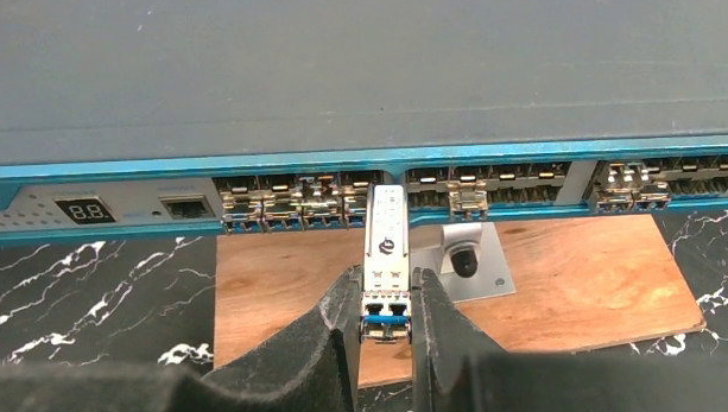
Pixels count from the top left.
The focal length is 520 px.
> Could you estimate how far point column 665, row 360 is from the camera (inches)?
Approx. 1.3 inches.
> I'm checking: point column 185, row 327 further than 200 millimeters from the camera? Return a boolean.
True
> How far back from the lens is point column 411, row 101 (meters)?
Approx. 0.181 meters.
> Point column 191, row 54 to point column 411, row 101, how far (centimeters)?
Approx. 8.7 centimeters.
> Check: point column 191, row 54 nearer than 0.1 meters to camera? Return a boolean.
False
